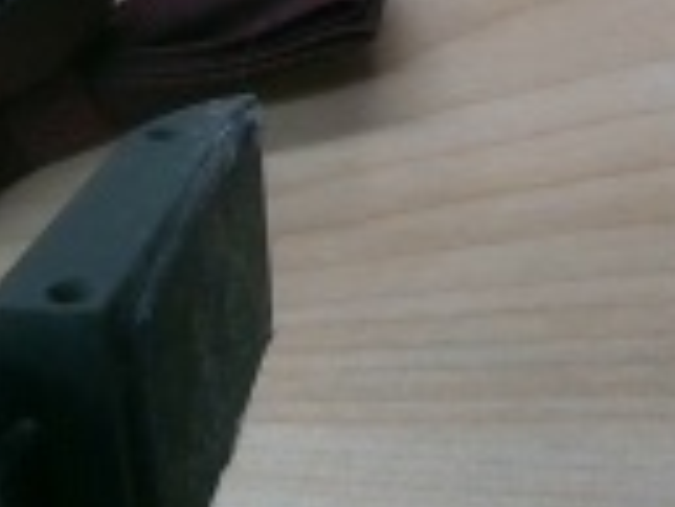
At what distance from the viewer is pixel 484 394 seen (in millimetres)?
146

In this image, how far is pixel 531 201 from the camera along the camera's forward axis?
0.535 feet

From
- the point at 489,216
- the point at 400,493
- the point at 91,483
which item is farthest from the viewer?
the point at 489,216

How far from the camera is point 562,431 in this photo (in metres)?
0.14

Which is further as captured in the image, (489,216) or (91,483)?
(489,216)

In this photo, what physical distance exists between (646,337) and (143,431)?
8.5cm

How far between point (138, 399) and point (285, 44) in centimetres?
11.6

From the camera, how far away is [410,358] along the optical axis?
15.4 cm

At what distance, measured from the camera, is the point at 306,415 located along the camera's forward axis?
0.15 meters

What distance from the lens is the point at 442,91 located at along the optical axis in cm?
18.4

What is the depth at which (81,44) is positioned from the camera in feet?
0.61

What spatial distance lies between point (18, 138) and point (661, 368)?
0.12 metres

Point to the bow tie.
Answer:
(7, 81)

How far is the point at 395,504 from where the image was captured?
0.14 metres

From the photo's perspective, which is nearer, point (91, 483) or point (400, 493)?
point (91, 483)

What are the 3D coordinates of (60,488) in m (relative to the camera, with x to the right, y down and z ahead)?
(-0.017, 0.014, 0.076)

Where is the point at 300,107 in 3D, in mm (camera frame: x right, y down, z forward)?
(-6, -25, 195)

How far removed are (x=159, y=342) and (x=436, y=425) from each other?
0.08m
